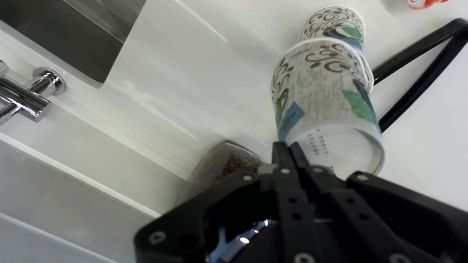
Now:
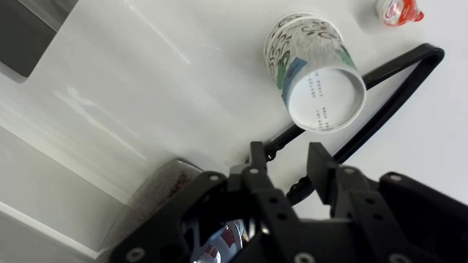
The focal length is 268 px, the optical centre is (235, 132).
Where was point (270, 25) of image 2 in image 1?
[300, 19]
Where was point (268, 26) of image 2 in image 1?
[299, 20]
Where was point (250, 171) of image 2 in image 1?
on the gripper
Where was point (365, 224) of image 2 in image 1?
on the gripper
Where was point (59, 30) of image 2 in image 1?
[125, 42]
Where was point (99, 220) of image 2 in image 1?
[167, 193]
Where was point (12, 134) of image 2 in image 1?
[95, 128]
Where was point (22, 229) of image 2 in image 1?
[113, 202]
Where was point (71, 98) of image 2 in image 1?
[137, 97]
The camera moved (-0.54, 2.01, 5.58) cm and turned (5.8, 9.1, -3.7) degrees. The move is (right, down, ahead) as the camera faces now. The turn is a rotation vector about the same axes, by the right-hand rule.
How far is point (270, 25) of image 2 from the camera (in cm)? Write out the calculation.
Match in image 1: (300, 19)
Lens distortion: small
Without the rotation = (300, 19) rotated by (-5.8, -9.1, 3.7) degrees = (261, 55)
Shift in y = 55 - 25 = 30 px
Pixels from centre = 55 - 132 = -77 px
Depth = (focal length * move down - pixels from centre * move ahead) / shift = (268 * 2.01 - (-77) * 5.58) / 30 = (538.68 - (-429.66)) / 30 = 968.34 / 30 = 32.3 cm
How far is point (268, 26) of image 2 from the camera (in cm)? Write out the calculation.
Match in image 1: (299, 20)
Lens distortion: small
Without the rotation = (299, 20) rotated by (-5.8, -9.1, 3.7) degrees = (260, 56)
Shift in y = 56 - 26 = 30 px
Pixels from centre = 56 - 132 = -76 px
Depth = (focal length * move down - pixels from centre * move ahead) / shift = (268 * 2.01 - (-76) * 5.58) / 30 = (538.68 - (-424.08)) / 30 = 962.76 / 30 = 32.1 cm
